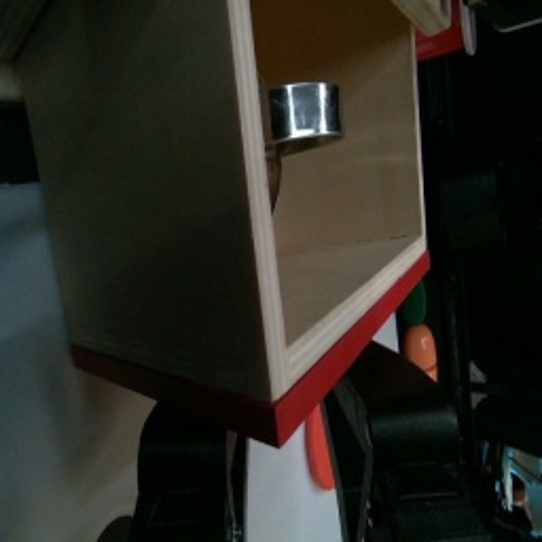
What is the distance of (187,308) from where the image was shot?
0.233ft

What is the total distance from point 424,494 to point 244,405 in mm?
40

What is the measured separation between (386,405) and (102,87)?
86mm

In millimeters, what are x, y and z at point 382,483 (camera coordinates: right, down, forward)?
(24, 34, 70)

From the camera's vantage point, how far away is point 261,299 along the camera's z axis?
0.059m

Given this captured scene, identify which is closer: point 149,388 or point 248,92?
point 248,92

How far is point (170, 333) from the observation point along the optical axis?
76 mm

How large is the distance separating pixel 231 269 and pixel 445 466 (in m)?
0.056

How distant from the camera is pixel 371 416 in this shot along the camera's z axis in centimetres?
7.2

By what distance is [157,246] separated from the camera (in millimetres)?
74

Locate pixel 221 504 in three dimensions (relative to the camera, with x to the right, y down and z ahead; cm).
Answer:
(-1.0, 3.6, 6.8)

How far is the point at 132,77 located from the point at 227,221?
0.034 m

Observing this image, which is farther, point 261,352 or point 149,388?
point 149,388

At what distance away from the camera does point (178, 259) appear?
0.230 feet

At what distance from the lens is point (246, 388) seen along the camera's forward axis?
2.52 inches

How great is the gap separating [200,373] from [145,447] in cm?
1.6

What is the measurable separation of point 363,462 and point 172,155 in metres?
0.089

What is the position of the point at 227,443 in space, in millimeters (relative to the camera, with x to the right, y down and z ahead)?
(-10, 28, 72)

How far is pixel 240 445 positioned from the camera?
10.9 centimetres

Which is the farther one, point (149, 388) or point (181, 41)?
point (149, 388)

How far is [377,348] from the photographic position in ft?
0.326
